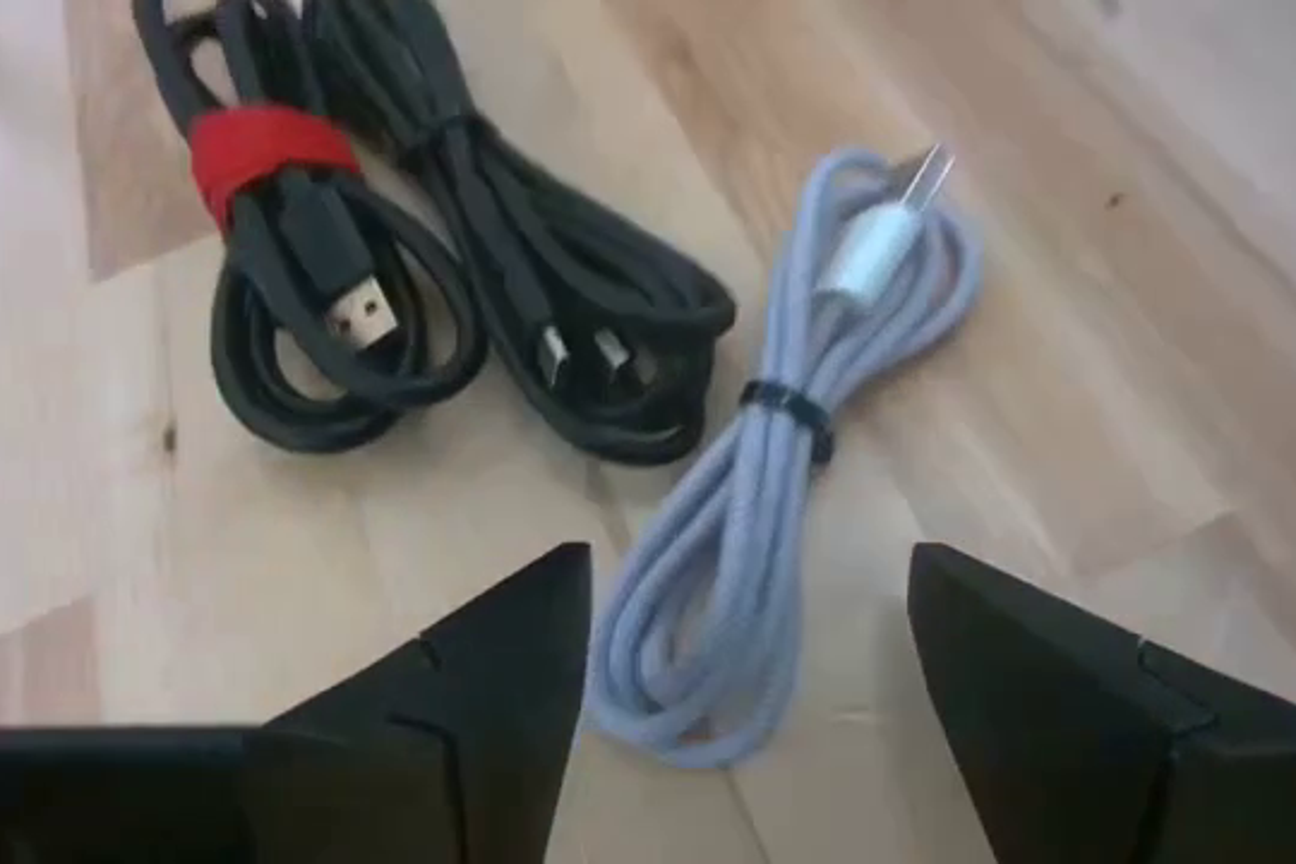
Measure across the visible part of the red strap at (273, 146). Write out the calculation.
Actual size ≈ 2.7 cm
Opposite edges: (197, 180), (329, 122)
Size in the image = √((329 - 197)² + (180 - 122)²) = 144 px
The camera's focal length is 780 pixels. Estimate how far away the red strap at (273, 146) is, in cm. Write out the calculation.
Distance from the camera = focal length · actual size / size in the image = 780 · 2.7 / 144 = 14.6 cm
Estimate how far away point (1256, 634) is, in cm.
11.3
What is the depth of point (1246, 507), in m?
0.120
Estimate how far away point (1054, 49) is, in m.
0.162
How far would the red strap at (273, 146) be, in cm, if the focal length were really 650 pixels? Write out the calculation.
Distance from the camera = focal length · actual size / size in the image = 650 · 2.7 / 144 = 12.2 cm
